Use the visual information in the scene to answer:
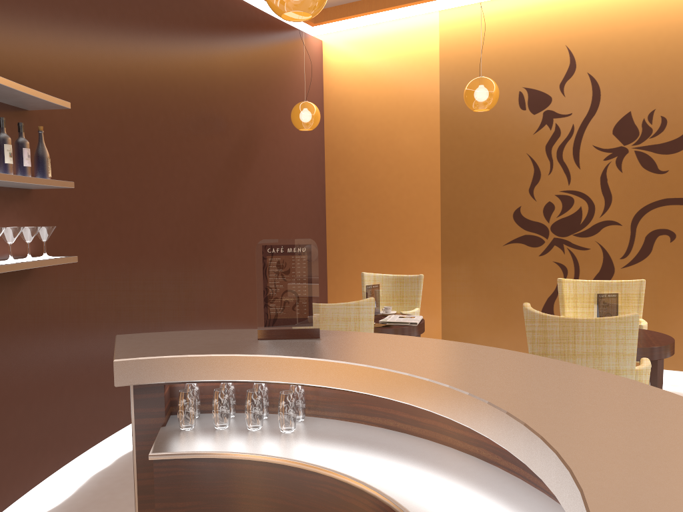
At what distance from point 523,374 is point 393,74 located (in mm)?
5600

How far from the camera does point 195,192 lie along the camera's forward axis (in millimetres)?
5239

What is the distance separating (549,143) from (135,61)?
13.2ft

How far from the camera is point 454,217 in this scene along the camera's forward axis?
6.60 metres

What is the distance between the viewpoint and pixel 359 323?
14.1 ft

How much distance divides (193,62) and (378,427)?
13.4 ft

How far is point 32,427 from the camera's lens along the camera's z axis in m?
3.35

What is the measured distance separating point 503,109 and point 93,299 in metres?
4.47

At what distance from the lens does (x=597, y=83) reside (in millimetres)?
5784

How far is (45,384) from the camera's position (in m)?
3.48

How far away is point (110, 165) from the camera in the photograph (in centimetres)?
417

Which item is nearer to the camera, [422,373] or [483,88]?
[422,373]

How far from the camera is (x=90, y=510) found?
3293mm

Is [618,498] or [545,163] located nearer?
[618,498]

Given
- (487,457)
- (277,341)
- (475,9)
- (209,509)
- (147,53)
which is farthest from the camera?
(475,9)

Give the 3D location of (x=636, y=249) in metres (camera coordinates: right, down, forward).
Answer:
(2.85, -0.06, 5.71)

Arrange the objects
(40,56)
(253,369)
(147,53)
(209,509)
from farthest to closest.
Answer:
(147,53), (40,56), (253,369), (209,509)

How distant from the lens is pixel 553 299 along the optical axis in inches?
241

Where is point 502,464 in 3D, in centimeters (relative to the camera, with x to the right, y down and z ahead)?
(49, 63, 180)

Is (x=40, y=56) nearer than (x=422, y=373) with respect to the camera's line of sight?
No

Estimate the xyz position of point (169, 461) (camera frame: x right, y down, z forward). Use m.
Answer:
(-0.58, 0.69, 1.99)

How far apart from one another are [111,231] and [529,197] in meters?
4.13

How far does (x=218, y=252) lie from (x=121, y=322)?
1.45m
